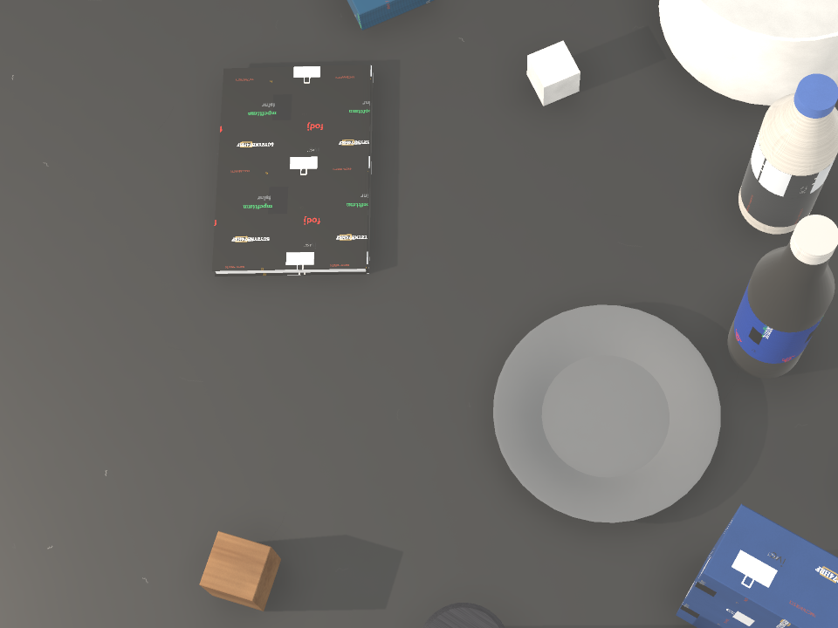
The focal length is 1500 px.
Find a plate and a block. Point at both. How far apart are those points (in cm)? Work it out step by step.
Plate: at (607, 413), depth ~ 121.5 cm
Block: at (553, 73), depth ~ 128.8 cm
Difference across the image ~ 29.0 cm
Depth difference = 128.8 - 121.5 = 7.3 cm
Straight-line distance = sqrt(difference across the image**2 + depth difference**2) = sqrt(29.0**2 + 7.3**2) = 29.9 cm
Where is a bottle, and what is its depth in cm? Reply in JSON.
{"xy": [792, 156], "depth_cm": 113.3}
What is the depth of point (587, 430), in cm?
121.2
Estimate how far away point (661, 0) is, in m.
1.317
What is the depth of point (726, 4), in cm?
133.4
